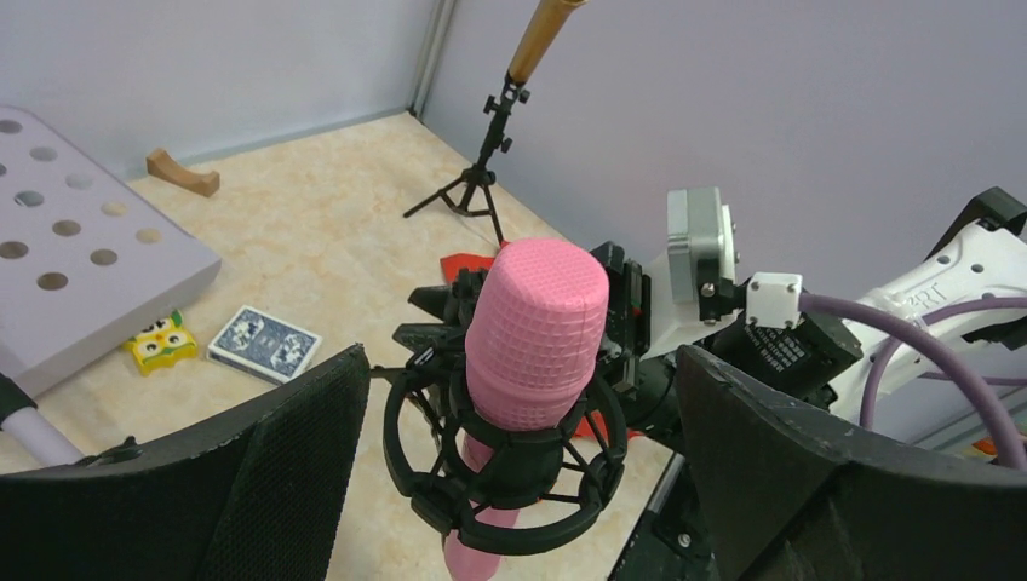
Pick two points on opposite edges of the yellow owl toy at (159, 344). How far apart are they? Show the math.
True size ≈ 4.5 cm
Edges: (149, 326), (172, 365)
Apparent size = √((172 - 149)² + (365 - 326)²) = 45 px
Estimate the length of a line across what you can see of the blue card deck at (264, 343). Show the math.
True size ≈ 6.4 cm
Edges: (251, 375), (275, 319)
Apparent size = √((275 - 251)² + (375 - 319)²) = 61 px
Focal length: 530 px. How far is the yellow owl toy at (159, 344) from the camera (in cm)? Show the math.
Distance = focal length × true size / apparent size = 530 × 4.5 / 45 = 53.0 cm
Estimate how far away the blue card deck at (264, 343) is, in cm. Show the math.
Distance = focal length × true size / apparent size = 530 × 6.4 / 61 = 55.6 cm
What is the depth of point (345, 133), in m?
0.851
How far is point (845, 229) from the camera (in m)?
0.717
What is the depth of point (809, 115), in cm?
68.2
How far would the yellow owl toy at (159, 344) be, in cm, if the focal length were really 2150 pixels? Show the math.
Distance = focal length × true size / apparent size = 2150 × 4.5 / 45 = 215.0 cm
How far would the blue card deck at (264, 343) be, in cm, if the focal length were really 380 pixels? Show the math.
Distance = focal length × true size / apparent size = 380 × 6.4 / 61 = 39.9 cm
